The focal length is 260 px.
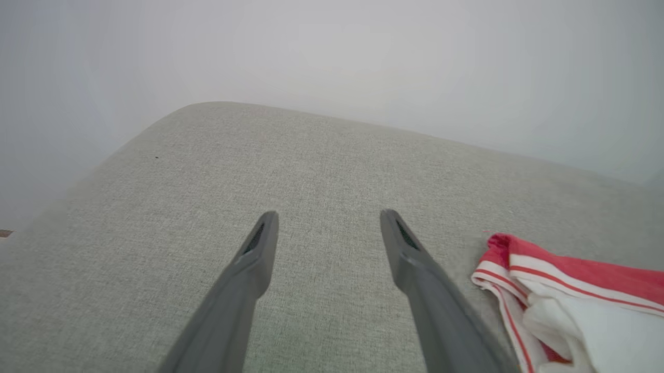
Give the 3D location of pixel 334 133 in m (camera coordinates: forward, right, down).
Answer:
(0.342, 0.005, -0.059)

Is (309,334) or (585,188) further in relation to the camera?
(585,188)

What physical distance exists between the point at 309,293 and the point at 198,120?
0.303 meters

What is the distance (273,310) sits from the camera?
16.5 centimetres

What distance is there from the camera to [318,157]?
0.297m

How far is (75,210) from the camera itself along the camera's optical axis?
216 mm

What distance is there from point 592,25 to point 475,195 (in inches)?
15.95

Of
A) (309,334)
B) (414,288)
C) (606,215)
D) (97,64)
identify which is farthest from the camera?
(97,64)

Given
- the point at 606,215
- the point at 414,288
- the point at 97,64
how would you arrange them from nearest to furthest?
the point at 414,288 → the point at 606,215 → the point at 97,64

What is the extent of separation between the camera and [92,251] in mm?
185

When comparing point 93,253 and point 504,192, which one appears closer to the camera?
point 93,253

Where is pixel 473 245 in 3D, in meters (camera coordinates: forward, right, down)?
(0.211, 0.120, 0.057)

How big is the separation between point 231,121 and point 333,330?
11.94 inches

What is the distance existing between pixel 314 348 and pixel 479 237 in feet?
0.533

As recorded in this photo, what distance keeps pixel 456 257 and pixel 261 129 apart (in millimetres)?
274

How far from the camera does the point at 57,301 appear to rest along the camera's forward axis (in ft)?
0.509

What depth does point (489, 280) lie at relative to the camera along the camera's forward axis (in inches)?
7.23

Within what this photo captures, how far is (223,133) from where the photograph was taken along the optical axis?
0.333m

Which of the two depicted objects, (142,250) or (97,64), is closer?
(142,250)

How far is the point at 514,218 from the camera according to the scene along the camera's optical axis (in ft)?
0.778

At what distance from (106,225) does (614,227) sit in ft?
1.540

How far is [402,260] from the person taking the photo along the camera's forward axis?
0.242ft

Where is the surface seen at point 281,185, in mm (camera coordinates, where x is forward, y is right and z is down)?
(256, -50, 8)
